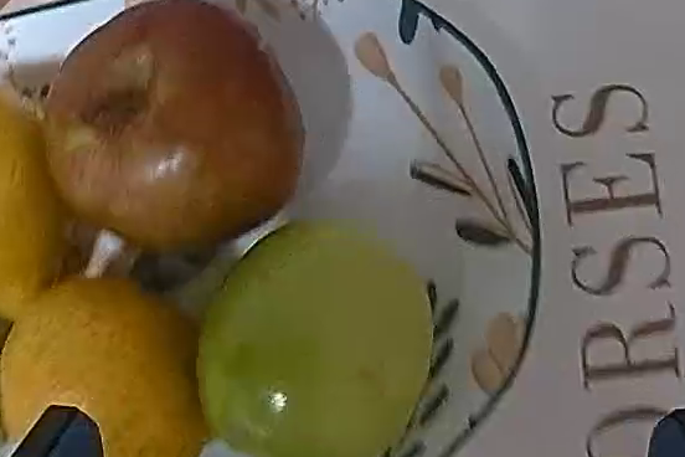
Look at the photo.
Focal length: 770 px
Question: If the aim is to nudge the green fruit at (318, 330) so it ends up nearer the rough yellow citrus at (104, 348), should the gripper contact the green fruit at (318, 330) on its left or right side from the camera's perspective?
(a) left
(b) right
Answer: (b)

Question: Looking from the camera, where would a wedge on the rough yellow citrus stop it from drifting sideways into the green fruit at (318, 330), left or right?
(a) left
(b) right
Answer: (b)

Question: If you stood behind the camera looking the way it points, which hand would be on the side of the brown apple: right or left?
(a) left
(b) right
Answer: (a)

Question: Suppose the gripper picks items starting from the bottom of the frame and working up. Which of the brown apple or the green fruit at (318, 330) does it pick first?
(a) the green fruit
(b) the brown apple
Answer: (a)

